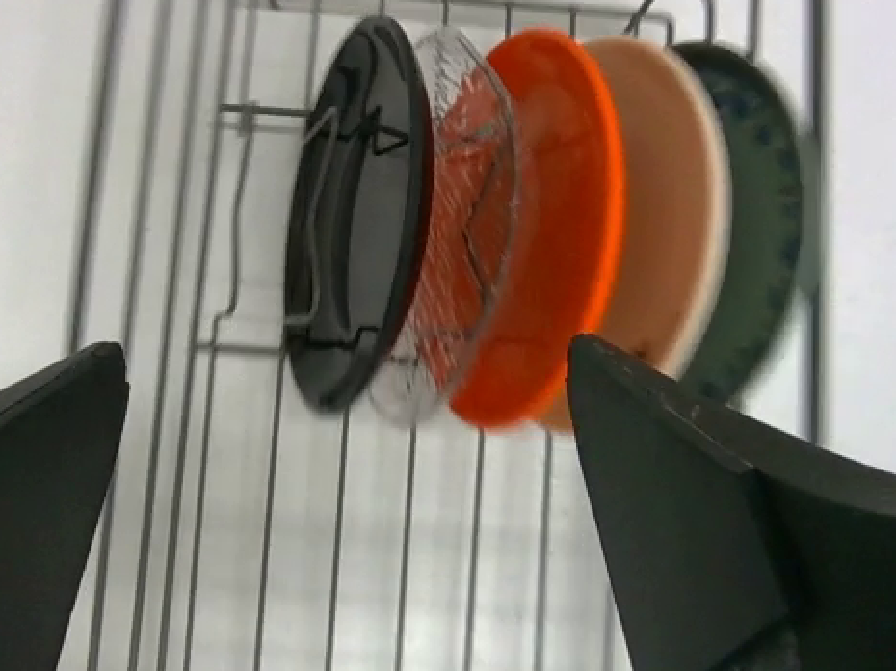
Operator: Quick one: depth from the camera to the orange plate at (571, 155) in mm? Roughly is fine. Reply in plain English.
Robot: About 249 millimetres from the camera.
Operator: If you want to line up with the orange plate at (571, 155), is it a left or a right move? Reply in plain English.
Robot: Should be right.
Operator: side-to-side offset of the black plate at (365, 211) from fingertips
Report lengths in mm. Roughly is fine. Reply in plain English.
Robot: It's 3 millimetres to the right.
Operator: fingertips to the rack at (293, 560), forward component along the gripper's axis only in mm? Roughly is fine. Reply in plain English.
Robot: 36 millimetres or so.
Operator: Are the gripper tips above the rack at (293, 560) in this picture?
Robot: Yes.
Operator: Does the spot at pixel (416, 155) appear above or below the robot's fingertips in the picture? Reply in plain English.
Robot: The spot at pixel (416, 155) appears above the robot's fingertips in the picture.
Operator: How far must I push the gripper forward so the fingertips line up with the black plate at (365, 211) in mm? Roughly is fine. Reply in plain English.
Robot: 96 millimetres along the approach axis.
